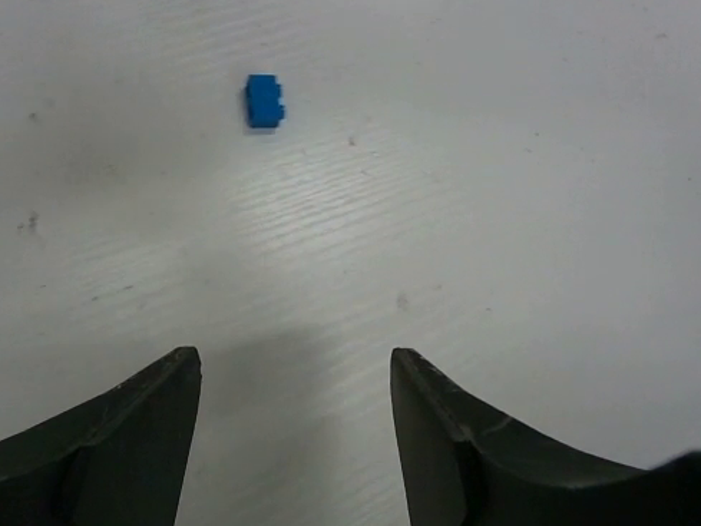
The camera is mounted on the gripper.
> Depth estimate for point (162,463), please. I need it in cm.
Point (162,463) sits about 11cm away.
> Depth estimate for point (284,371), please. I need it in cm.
Point (284,371) sits about 18cm away.
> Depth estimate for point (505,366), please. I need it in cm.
Point (505,366) sits about 20cm away.
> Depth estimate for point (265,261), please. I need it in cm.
Point (265,261) sits about 18cm away.
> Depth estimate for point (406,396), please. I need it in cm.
Point (406,396) sits about 13cm away.
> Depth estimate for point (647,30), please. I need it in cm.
Point (647,30) sits about 27cm away.
